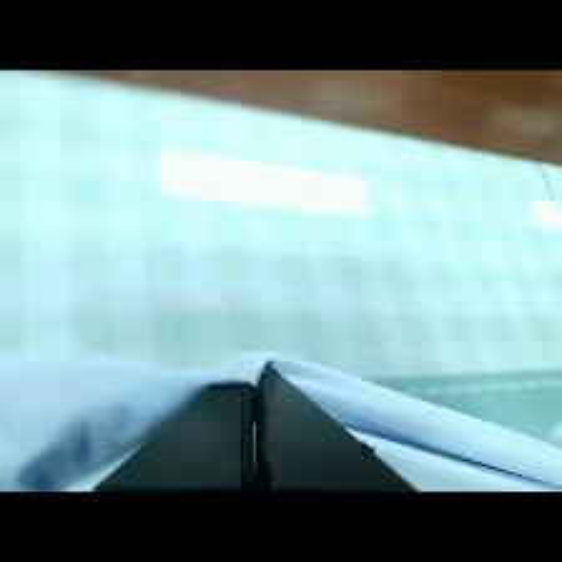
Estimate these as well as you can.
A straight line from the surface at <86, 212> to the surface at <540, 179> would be 29.3 in long.
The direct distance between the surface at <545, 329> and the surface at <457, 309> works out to 6.2 in.
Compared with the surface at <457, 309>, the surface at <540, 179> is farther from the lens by 8.6 in.
